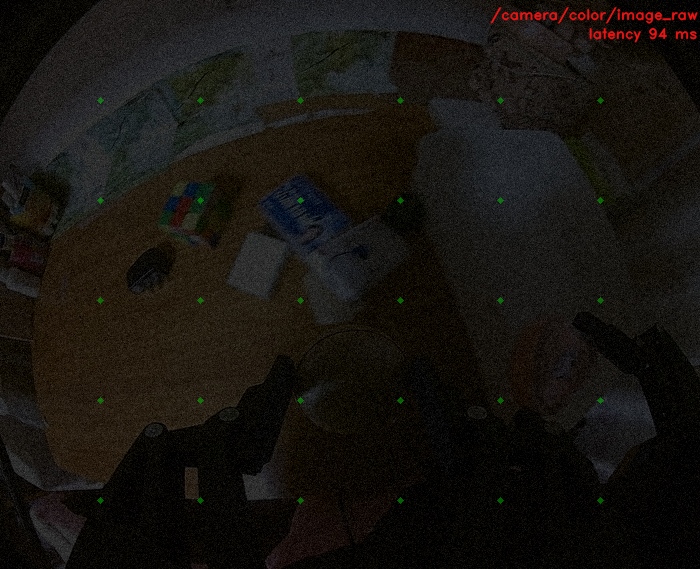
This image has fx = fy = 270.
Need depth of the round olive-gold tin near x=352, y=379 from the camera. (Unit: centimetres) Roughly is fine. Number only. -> 11
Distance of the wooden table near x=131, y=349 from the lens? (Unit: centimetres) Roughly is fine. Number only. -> 24
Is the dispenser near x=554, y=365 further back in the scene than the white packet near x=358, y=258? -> No
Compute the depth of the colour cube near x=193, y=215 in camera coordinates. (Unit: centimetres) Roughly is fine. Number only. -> 22
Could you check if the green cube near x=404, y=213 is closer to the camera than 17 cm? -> No
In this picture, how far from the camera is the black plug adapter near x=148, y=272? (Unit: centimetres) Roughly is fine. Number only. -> 24
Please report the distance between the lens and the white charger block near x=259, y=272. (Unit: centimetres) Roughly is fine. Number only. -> 24
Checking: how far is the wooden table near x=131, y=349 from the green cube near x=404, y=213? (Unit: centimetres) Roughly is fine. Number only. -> 35
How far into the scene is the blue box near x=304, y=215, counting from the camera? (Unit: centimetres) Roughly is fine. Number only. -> 25
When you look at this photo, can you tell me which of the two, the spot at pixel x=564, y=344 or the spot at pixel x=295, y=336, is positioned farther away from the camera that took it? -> spot at pixel x=295, y=336
